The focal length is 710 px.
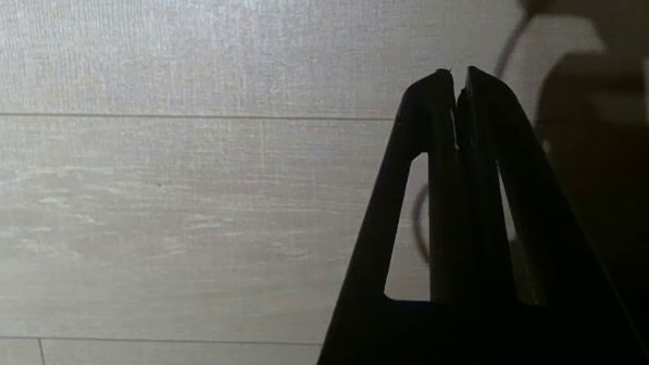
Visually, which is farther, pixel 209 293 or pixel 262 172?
pixel 209 293

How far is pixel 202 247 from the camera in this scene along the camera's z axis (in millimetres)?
577

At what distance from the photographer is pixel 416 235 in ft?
1.793

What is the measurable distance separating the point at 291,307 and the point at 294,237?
0.065 metres

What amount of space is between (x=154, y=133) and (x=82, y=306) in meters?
0.172

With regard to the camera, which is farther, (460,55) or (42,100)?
(42,100)

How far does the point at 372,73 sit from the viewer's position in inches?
19.86

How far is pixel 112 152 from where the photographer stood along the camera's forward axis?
1.810 ft

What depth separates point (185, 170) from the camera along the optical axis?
551 millimetres

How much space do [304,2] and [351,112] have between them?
8.6 cm

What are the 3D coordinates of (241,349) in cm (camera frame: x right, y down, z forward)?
(-6.7, 13.7, 61.4)

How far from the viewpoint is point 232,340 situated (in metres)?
0.612

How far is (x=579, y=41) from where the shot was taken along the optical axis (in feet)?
1.569

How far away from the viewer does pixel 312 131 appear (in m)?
0.527

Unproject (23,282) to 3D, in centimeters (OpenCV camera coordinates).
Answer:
(-24.2, 8.0, 61.0)

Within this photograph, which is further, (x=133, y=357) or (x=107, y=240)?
(x=133, y=357)

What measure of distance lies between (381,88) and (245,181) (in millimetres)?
127

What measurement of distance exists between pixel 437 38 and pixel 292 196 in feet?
0.534

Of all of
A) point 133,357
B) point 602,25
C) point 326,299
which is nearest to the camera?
point 602,25

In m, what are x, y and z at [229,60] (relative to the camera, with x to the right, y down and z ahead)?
(-0.067, -0.089, 0.512)

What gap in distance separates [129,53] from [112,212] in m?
0.130

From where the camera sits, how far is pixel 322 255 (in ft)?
1.863

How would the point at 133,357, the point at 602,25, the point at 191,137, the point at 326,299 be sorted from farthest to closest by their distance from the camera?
the point at 133,357, the point at 326,299, the point at 191,137, the point at 602,25
